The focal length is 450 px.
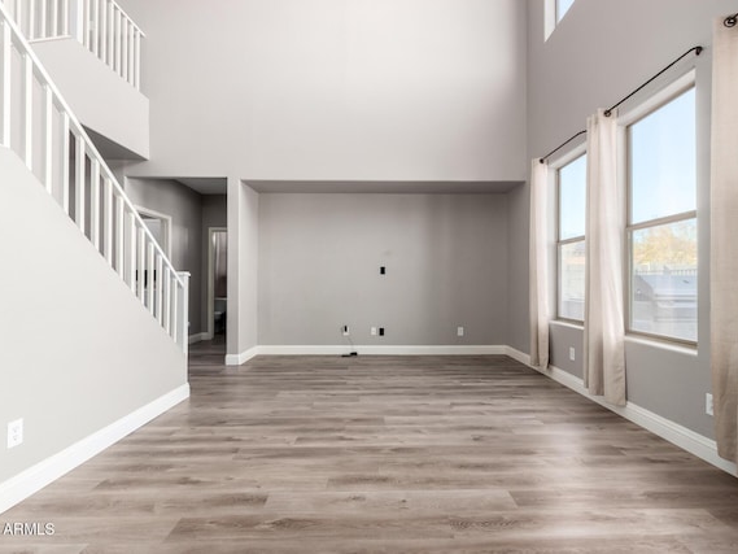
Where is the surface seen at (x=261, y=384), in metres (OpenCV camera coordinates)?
(-1.11, 1.11, 4.63)

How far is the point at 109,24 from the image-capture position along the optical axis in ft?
16.8

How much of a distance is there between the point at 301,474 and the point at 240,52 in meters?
5.24

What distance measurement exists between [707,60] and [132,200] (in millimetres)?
5967

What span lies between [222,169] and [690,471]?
542 cm

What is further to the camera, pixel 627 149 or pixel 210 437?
pixel 627 149

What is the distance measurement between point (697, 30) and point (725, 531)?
9.23ft

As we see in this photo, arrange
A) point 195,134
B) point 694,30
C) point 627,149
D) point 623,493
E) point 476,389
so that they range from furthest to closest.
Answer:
point 195,134
point 476,389
point 627,149
point 694,30
point 623,493

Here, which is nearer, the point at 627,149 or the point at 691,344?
the point at 691,344

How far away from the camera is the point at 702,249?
2.66 metres

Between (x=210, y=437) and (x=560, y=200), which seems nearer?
(x=210, y=437)

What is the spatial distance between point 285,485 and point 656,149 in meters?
3.45

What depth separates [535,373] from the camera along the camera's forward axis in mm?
5144

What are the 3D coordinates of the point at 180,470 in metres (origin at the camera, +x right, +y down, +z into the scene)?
(-1.06, 1.09, 2.53)

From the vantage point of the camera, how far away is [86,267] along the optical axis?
272 centimetres

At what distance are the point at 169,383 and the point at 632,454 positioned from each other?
3.49m

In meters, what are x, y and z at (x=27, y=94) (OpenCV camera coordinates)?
(-1.79, -0.96, 2.37)

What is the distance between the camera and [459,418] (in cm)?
345

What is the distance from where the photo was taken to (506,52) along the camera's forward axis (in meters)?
5.79

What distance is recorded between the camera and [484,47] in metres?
5.78

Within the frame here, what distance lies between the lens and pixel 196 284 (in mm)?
7891

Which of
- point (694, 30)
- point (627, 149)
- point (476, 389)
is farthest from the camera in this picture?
point (476, 389)

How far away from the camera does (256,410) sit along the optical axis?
370 centimetres
